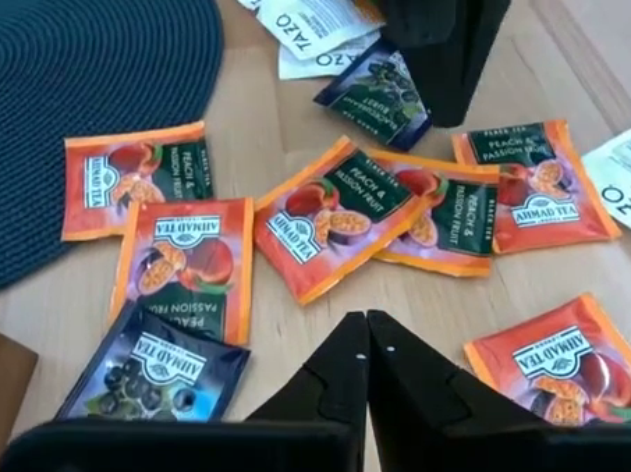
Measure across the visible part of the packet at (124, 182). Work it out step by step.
Physical size ≈ 7.6 cm
Edges: (65, 190), (209, 172)
Size in pixels = √((209 − 65)² + (190 − 172)²) = 145 px
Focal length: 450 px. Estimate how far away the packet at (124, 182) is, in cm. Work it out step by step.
Depth = focal length × physical size / size in pixels = 450 × 7.6 / 145 = 23.6 cm
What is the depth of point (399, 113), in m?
0.259
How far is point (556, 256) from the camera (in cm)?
21.5
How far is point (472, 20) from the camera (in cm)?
18.6
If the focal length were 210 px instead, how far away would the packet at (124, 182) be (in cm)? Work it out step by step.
Depth = focal length × physical size / size in pixels = 210 × 7.6 / 145 = 11.0 cm
